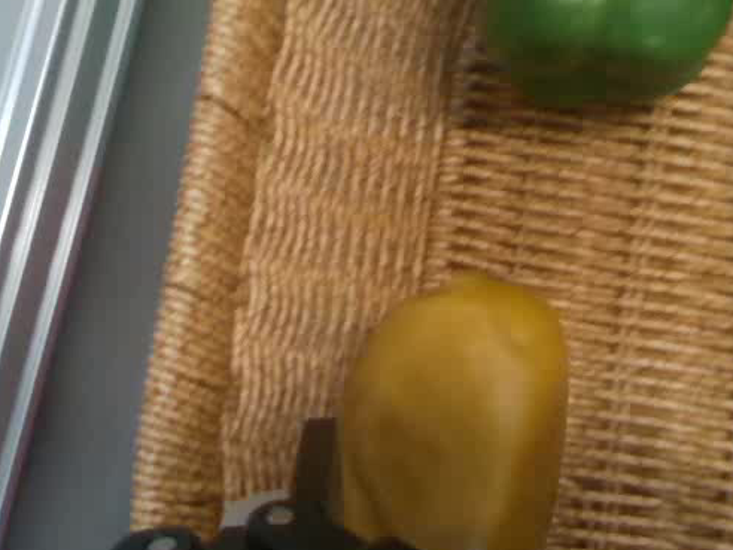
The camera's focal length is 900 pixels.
Question: The spot at (x=288, y=435) and the yellow pepper-like vegetable @ (x=459, y=419): distance, in cm? Digits only.
Answer: 5.9

Question: Could you work out the distance between the spot at (x=422, y=321) and the spot at (x=456, y=470), in cm? Digits only.
Answer: 3.5

Question: How much farther into the scene does the spot at (x=288, y=435) lie than the green bell pepper @ (x=605, y=3), in cm? Digits only.
Answer: 3.7

Question: What's the z-distance of the spot at (x=481, y=111) from the camera, in cm? Digits only.
Answer: 26.2

Question: What's the distance from my viewpoint to the yellow pepper-like vegetable @ (x=459, y=419), in cm? Digits only.
Answer: 20.5

